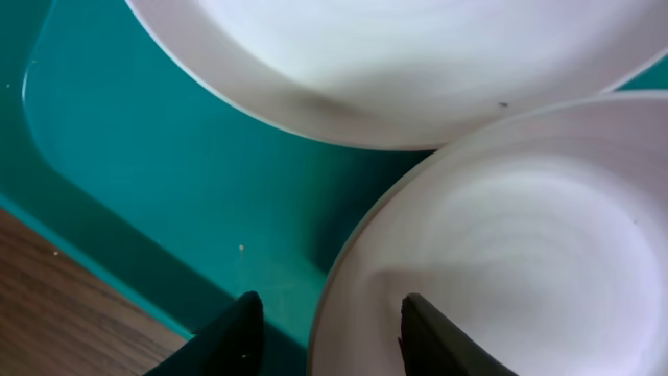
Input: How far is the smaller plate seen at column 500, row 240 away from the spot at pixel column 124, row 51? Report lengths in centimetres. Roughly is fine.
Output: 14 centimetres.
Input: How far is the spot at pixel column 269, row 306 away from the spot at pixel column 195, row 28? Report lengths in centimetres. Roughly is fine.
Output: 10 centimetres.
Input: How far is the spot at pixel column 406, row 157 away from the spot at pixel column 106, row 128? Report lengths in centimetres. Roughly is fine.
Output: 11 centimetres.
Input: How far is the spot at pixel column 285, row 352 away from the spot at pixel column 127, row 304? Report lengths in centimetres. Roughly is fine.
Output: 7 centimetres.
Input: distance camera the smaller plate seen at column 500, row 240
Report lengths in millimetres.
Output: 104 millimetres.
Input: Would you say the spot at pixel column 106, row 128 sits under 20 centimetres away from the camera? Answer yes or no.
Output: Yes.
